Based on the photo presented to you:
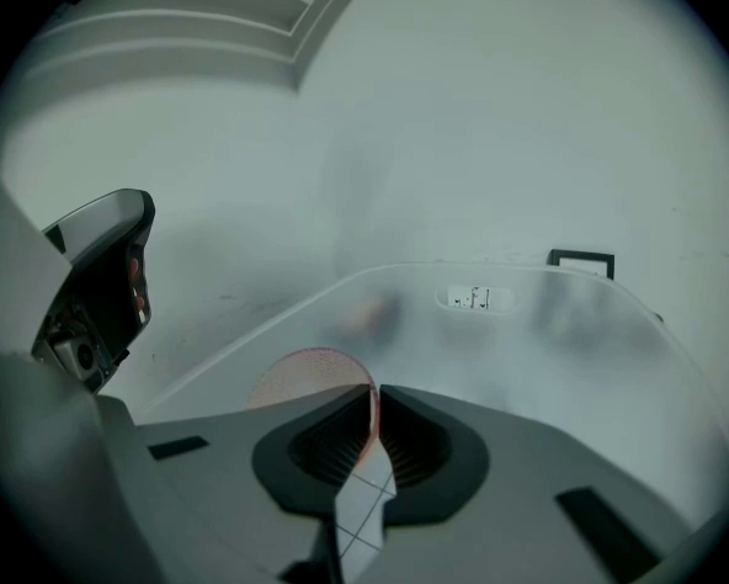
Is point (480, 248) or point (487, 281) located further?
point (480, 248)

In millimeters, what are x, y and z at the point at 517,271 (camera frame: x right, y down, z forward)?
(145, -20, 143)

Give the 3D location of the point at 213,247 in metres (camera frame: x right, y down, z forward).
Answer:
(-0.386, -0.115, 0.400)

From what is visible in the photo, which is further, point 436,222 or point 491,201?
point 436,222

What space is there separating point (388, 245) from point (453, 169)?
0.261 metres

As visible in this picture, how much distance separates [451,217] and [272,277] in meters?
0.512

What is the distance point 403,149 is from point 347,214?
0.829ft

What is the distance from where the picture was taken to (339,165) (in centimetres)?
50.0

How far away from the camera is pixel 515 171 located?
263 millimetres

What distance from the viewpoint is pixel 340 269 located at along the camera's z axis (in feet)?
2.221

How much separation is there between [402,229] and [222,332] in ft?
1.821

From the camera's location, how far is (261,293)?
1.661ft

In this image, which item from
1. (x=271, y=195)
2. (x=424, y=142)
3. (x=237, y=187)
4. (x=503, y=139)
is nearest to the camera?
(x=503, y=139)

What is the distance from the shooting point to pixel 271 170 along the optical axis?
0.479 m

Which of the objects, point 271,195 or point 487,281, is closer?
point 487,281

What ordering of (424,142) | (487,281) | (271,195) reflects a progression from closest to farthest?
(487,281) < (424,142) < (271,195)

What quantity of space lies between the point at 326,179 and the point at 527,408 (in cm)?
75.7

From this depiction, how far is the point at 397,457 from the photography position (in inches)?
3.17

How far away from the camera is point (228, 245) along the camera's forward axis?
42.8cm

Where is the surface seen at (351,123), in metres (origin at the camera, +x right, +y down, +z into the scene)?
(-0.043, -0.469, 0.415)

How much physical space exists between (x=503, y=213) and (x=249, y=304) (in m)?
0.667

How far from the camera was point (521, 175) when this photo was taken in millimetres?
259

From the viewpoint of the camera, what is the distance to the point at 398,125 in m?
0.353
